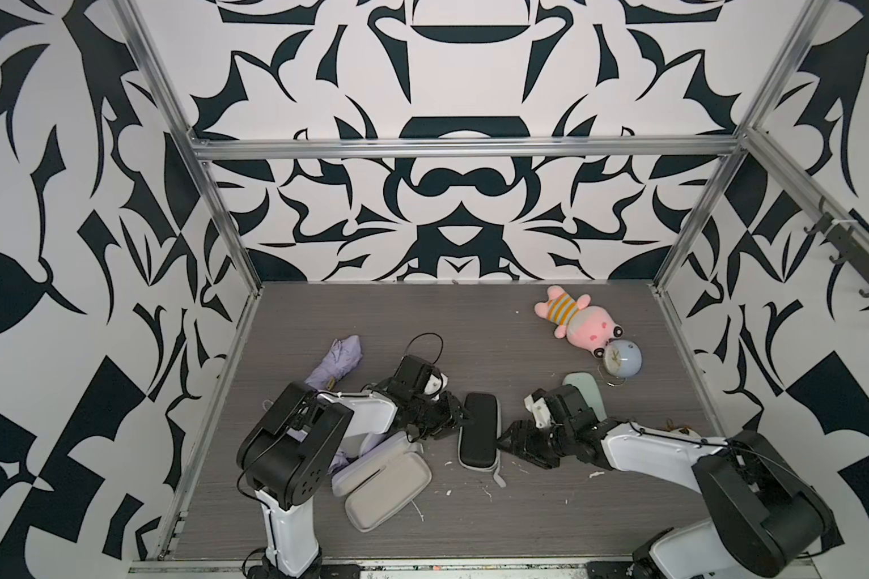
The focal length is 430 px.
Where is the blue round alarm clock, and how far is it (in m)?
(623, 358), 0.974 m
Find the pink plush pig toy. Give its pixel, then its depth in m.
(591, 328), 1.048 m
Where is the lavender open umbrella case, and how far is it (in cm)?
(397, 483), 85.8 cm
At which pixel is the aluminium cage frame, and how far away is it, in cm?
(746, 141), 90.6 cm
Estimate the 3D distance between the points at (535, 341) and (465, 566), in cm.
54.8
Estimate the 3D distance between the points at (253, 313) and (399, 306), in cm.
40.5
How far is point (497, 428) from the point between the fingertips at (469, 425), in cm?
6.2
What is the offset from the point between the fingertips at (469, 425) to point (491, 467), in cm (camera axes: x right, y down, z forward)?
4.0, 6.9, -6.5
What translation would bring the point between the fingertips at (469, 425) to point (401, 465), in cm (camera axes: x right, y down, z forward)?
-14.1, 7.2, -4.5
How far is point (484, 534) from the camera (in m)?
0.82
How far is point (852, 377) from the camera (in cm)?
70.0
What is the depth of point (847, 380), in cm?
70.8
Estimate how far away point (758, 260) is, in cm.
90.7
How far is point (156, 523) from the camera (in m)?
0.85
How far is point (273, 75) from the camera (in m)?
0.85
